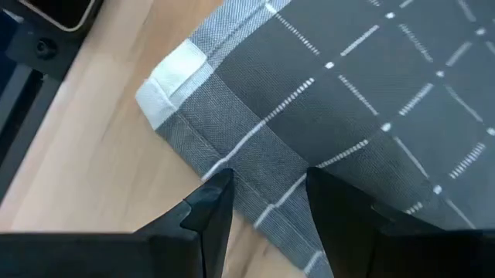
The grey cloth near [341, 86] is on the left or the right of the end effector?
right

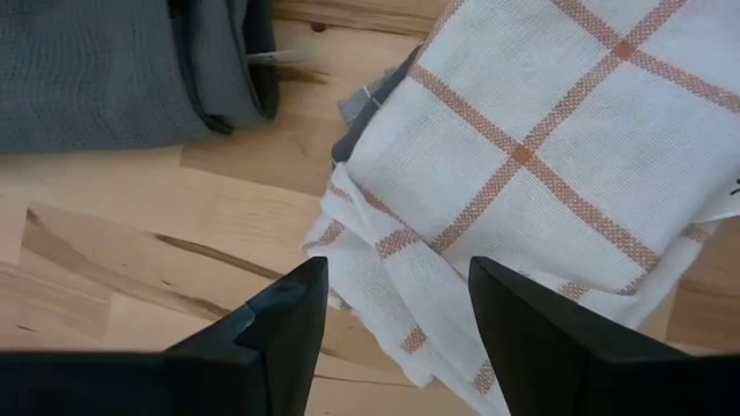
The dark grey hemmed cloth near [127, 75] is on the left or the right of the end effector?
left

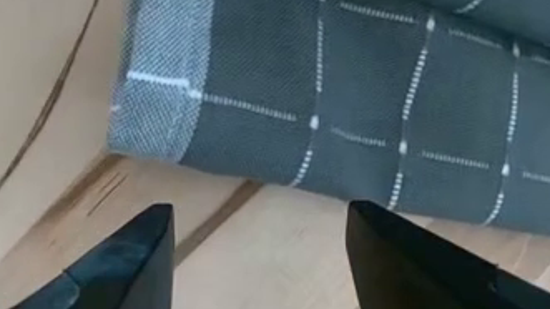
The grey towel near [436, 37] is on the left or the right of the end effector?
right

